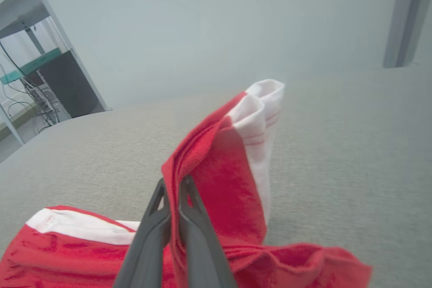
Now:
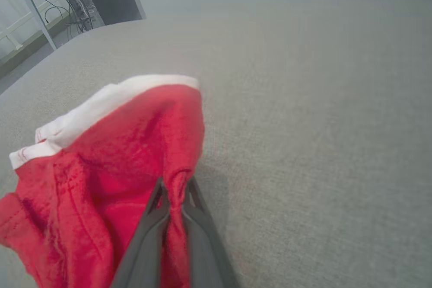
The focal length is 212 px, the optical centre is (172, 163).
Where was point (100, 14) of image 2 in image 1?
[64, 106]
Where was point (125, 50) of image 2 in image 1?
[94, 138]
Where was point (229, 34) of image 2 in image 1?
[175, 119]
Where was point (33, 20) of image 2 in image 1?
out of view
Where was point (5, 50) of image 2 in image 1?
out of view
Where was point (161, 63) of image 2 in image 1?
[126, 146]
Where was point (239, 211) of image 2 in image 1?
hidden
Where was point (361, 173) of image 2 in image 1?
[274, 202]
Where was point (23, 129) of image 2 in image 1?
[3, 217]
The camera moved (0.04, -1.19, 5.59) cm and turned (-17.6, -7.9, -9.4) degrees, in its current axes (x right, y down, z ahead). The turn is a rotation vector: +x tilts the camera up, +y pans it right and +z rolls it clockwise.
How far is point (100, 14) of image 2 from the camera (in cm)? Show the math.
In image 1: (64, 106)
Lens distortion: small
Corrected for the turn = (64, 106) rotated by (17.6, 7.9, 9.4) degrees = (102, 16)
Shift in x = 102 - 100 = 2 px, too small to triangulate
Depth: about 139.7 cm
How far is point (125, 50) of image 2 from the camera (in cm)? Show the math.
In image 1: (94, 138)
Lens distortion: small
Corrected for the turn = (94, 138) rotated by (17.6, 7.9, 9.4) degrees = (131, 59)
Shift in y = 59 - 50 = 9 px, too small to triangulate
Depth: about 34.8 cm
